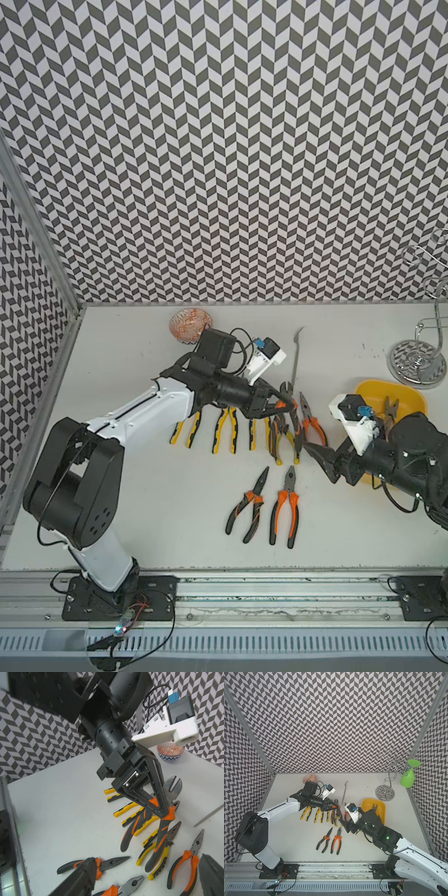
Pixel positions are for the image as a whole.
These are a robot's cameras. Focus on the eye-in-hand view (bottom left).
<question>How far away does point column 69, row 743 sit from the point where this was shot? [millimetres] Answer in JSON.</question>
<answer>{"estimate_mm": 681}</answer>
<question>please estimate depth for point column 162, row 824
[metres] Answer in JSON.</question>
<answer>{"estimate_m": 0.181}</answer>
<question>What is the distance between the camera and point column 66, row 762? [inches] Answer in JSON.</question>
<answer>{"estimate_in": 24.9}</answer>
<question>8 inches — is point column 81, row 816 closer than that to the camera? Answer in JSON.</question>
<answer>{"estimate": false}</answer>
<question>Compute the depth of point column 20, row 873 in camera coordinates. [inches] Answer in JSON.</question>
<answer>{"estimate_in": 13.1}</answer>
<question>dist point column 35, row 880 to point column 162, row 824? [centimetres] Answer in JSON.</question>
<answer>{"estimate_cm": 31.2}</answer>
